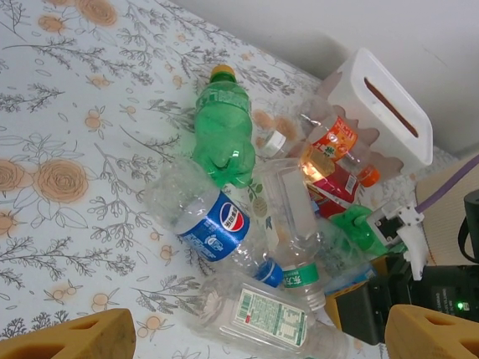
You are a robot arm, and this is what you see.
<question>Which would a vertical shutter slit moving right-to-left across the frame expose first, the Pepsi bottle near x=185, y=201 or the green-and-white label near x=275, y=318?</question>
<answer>the green-and-white label</answer>
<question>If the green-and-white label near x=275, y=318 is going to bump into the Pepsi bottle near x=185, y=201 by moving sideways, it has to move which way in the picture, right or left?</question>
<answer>left</answer>
